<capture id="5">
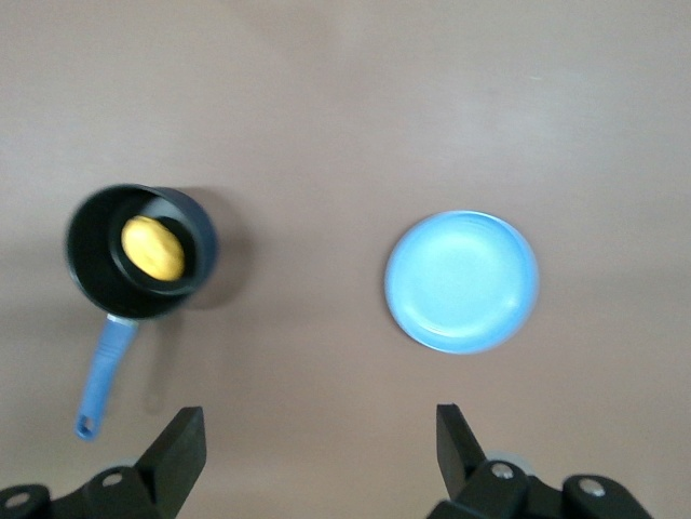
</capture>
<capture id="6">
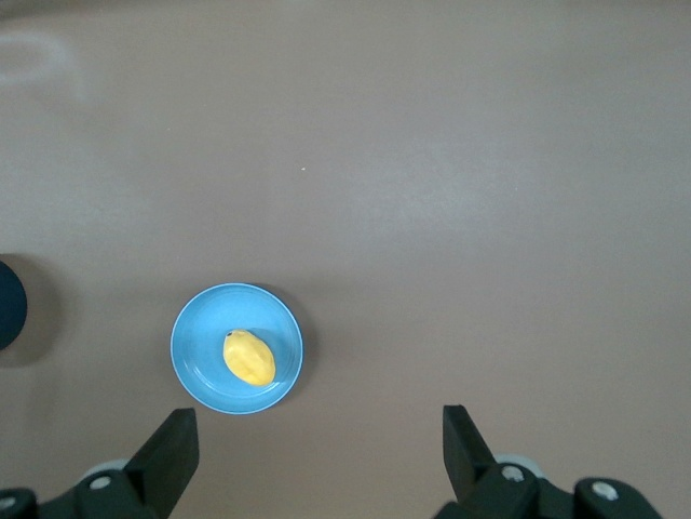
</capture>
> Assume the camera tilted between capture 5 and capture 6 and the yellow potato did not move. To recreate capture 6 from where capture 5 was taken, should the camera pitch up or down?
Up.
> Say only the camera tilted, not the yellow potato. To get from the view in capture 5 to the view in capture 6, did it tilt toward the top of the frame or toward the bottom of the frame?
Toward the top of the frame.
